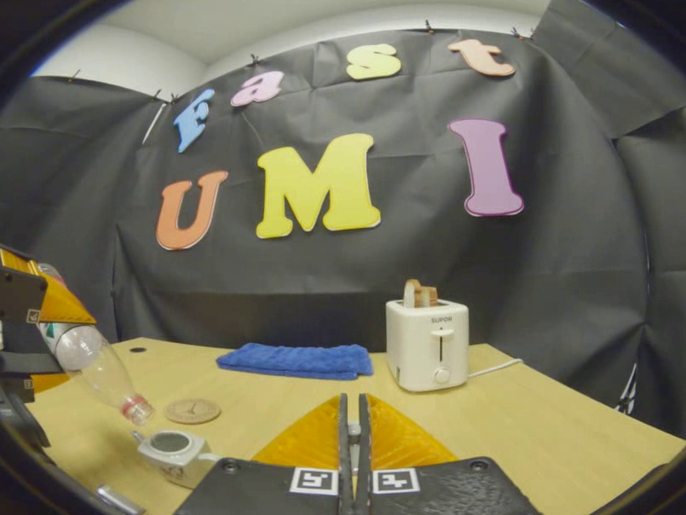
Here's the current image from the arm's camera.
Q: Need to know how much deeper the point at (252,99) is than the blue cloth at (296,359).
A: Roughly 31 centimetres.
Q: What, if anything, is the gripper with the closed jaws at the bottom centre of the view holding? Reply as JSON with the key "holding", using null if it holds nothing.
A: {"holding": null}
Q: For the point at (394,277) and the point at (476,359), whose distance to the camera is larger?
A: The point at (394,277) is further.
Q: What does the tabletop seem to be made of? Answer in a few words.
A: Light-coloured wood or wood laminate
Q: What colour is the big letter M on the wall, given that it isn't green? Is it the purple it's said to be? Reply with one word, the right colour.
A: Yellow
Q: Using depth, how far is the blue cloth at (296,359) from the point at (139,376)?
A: It's about 39 centimetres.
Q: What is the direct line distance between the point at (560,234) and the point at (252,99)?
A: Estimated: 119 centimetres.
